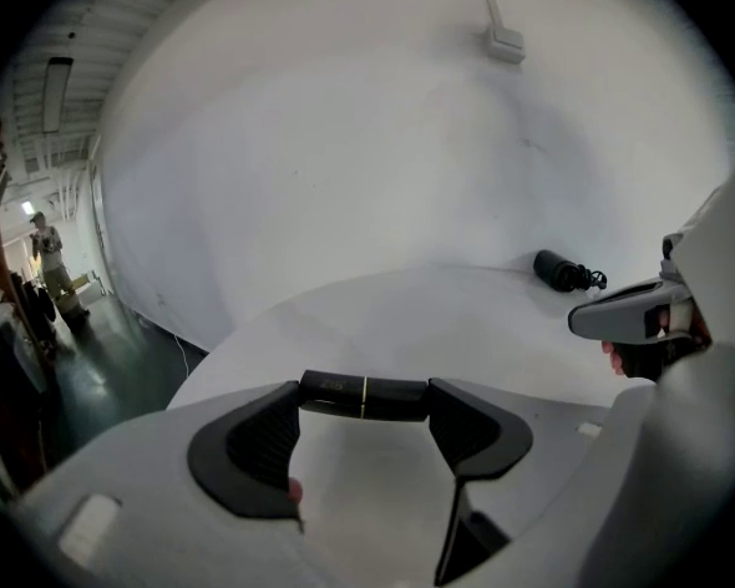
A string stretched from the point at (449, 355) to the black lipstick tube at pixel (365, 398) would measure 11 cm.
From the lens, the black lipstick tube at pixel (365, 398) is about 10 cm away.
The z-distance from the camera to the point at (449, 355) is 17 cm.
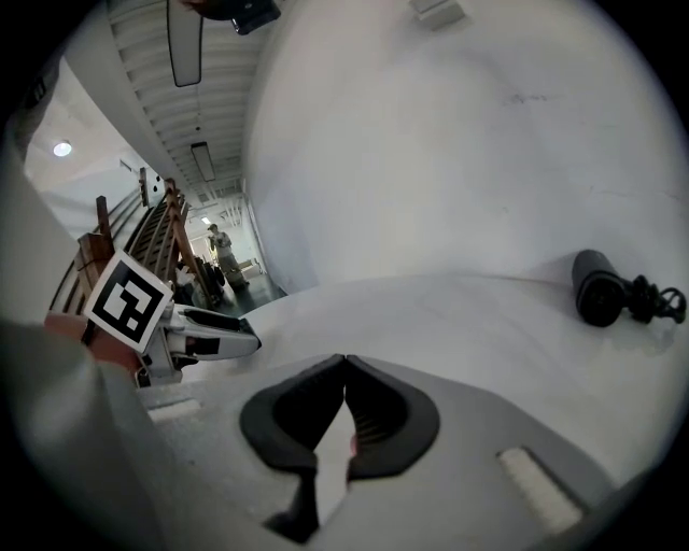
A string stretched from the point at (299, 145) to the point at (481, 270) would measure 86 cm.
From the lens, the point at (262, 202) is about 161 cm away.
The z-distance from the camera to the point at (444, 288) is 27 cm.
